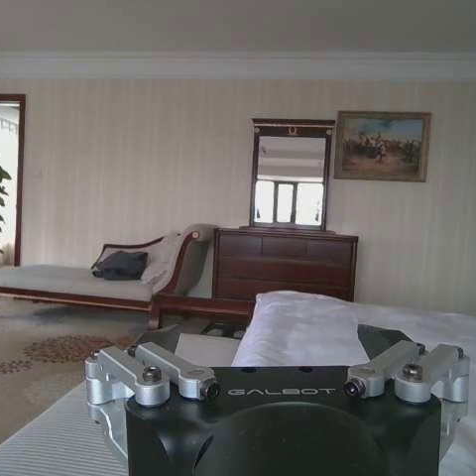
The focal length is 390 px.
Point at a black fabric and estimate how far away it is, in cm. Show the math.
Location: (124, 265)
Endpoints: (94, 265), (145, 265)
Apparent size = 145 − 94 = 51 px
Actual size ≈ 44.4 cm
Depth = focal length × actual size ÷ apparent size = 390 × 44.4 ÷ 51 = 339.5 cm
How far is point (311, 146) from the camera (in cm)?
355.6
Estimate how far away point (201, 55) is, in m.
3.67
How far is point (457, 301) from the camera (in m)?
3.50
